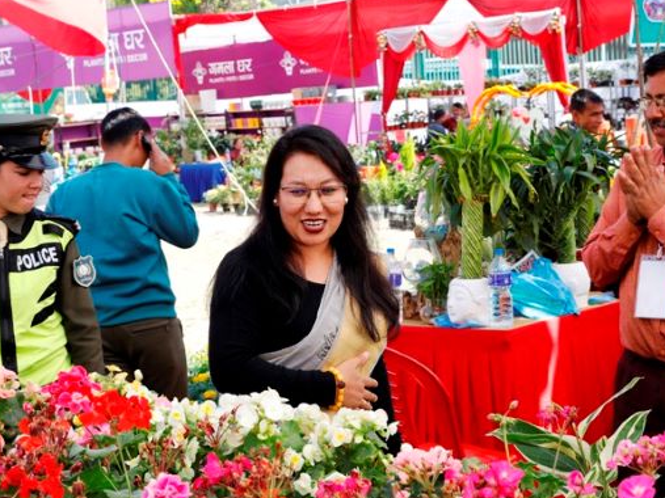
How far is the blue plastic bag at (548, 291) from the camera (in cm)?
431.6
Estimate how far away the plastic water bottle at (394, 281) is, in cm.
439.8
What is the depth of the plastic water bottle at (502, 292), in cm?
412.9
